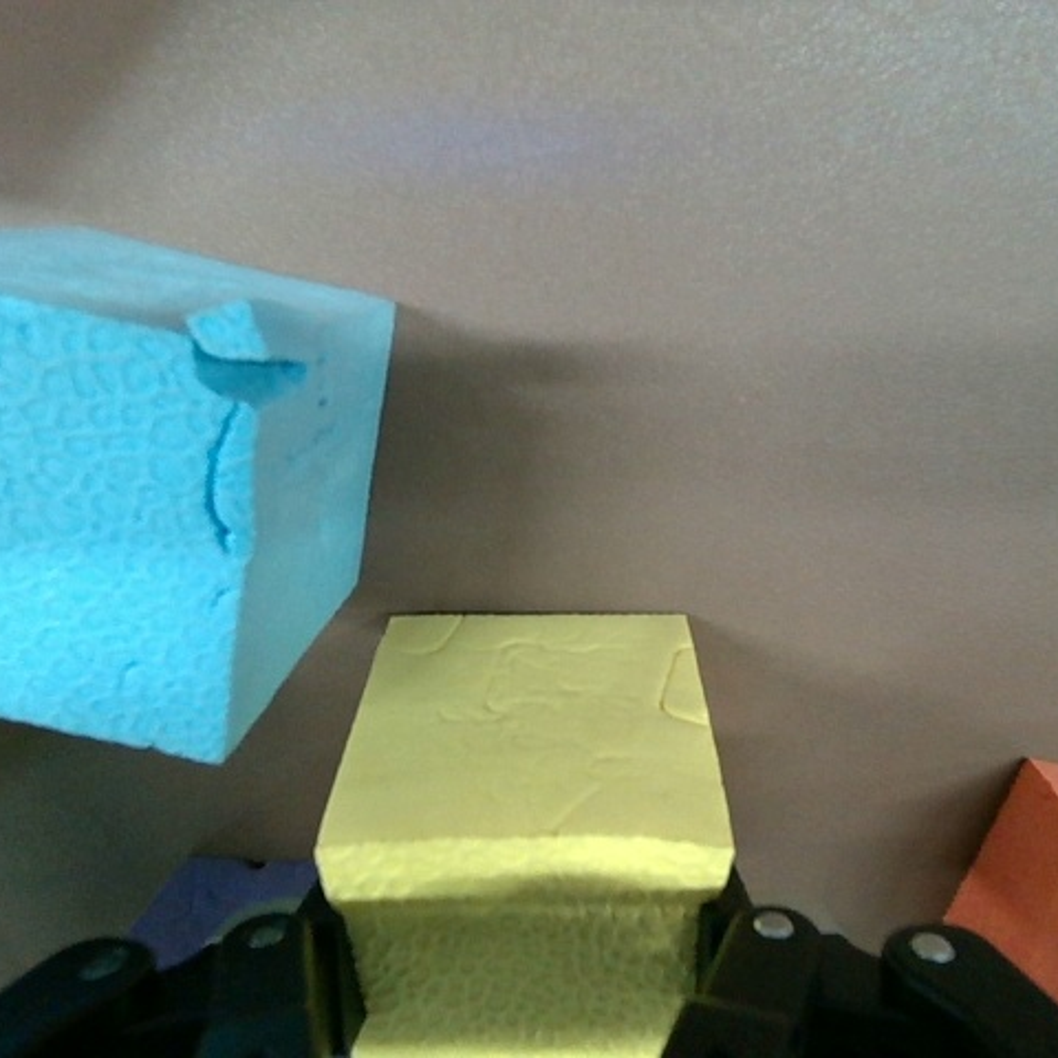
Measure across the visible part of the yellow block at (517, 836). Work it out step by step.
Real span ≈ 5.7 cm
Endpoints: (320, 836), (730, 836)
Apparent span = 730 − 320 = 410 px
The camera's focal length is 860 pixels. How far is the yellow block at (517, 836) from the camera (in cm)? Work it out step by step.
Depth = focal length × real span / apparent span = 860 × 5.7 / 410 = 12.0 cm
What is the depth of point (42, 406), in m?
0.101
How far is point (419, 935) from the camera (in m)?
0.121
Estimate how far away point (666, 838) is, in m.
0.118
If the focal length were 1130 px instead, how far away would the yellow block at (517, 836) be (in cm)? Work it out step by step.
Depth = focal length × real span / apparent span = 1130 × 5.7 / 410 = 15.7 cm
